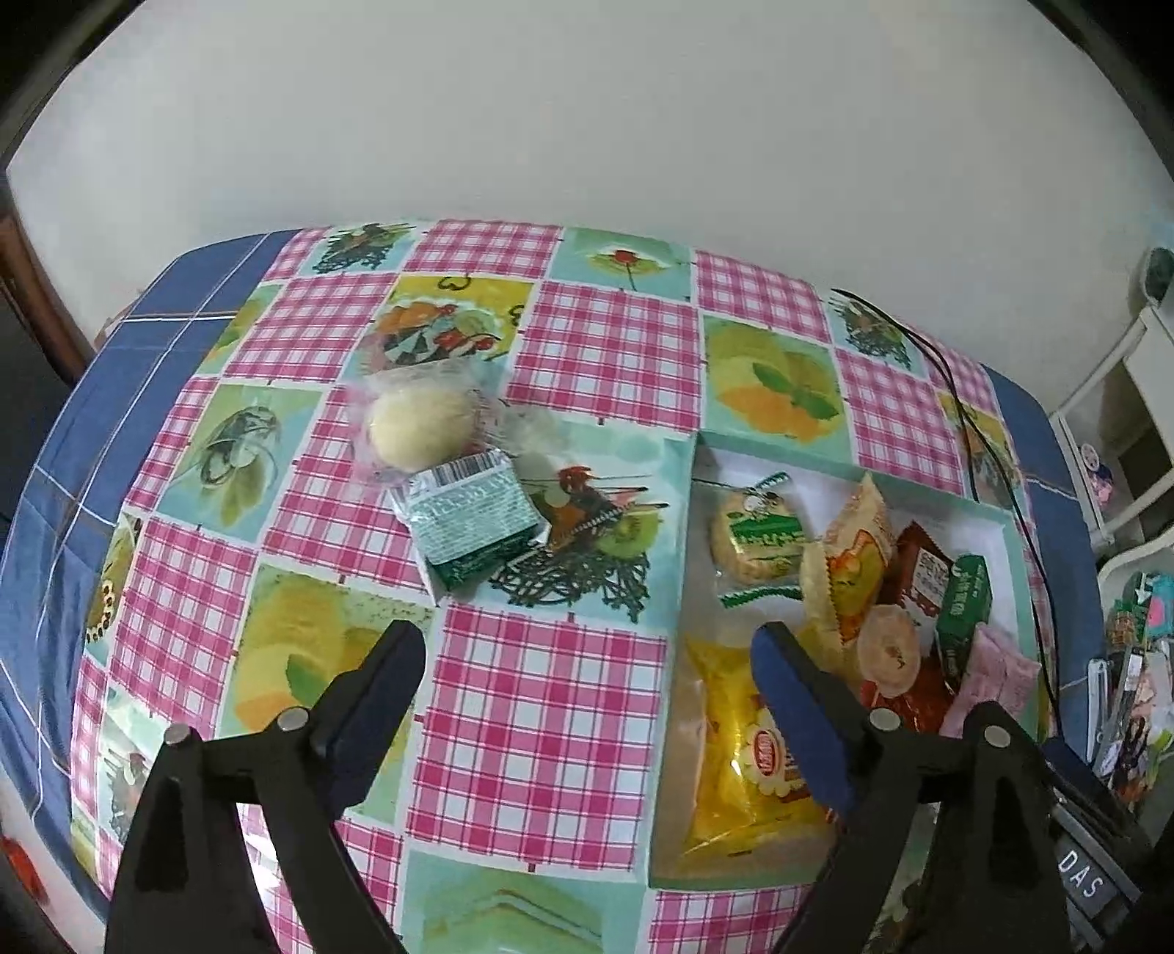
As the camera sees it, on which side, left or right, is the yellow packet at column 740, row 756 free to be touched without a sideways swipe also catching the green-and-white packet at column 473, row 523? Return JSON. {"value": "right"}
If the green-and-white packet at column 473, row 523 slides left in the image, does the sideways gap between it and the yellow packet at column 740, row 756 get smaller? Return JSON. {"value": "no"}
